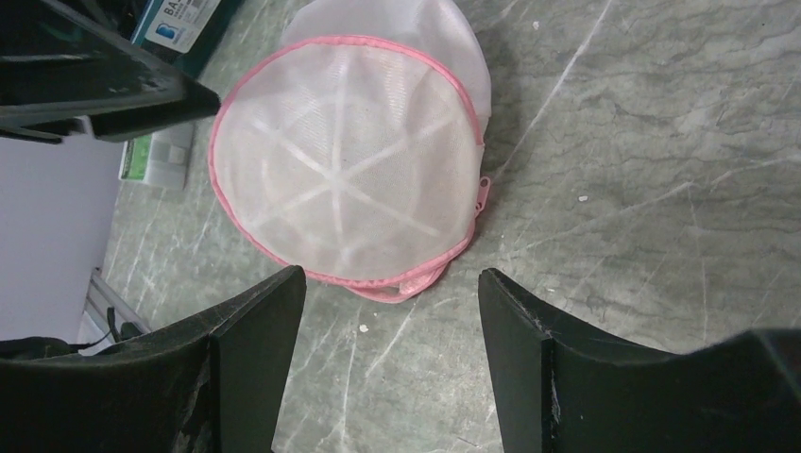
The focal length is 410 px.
Q1. How far must the arm move sideways so the gripper is aligned with the laundry bag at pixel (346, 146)?
A. left by 3 cm
B. right by 3 cm
A1. A. left by 3 cm

Q2. How deep is the laundry bag relative to the fingertips, in the gripper's pointing direction?
A. 12 cm
B. 6 cm
C. 9 cm
D. 18 cm
A2. C. 9 cm

